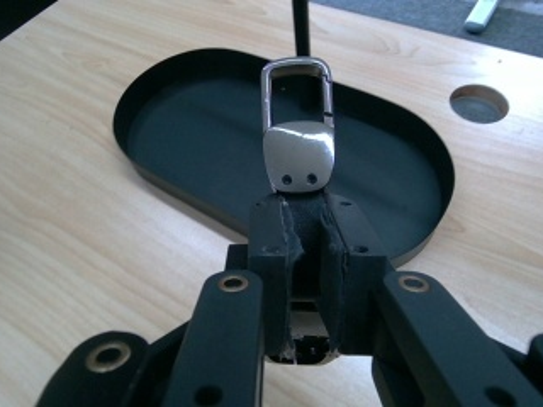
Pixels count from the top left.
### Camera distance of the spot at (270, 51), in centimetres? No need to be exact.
roughly 40cm

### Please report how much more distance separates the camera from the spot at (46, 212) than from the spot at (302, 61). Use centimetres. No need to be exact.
roughly 19cm

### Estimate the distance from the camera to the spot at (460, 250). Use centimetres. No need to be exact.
roughly 26cm

